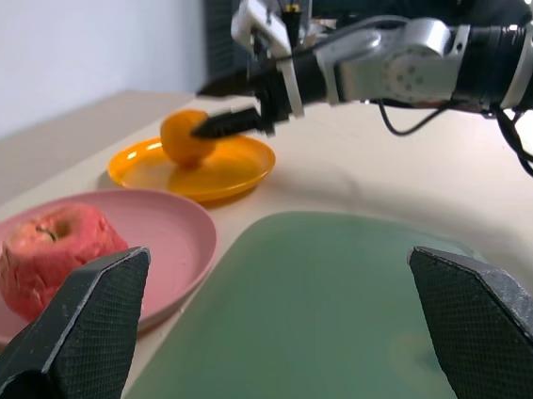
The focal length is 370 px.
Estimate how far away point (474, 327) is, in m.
0.073
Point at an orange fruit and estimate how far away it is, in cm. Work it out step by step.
Location: (185, 150)
Endpoints: (179, 111), (194, 165)
Apparent size = √((194 - 179)² + (165 - 111)²) = 56 px
Physical size ≈ 6.7 cm
Distance = focal length · physical size / apparent size = 370 · 6.7 / 56 = 44.3 cm
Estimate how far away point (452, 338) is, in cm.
8.1
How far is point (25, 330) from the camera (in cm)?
6.5
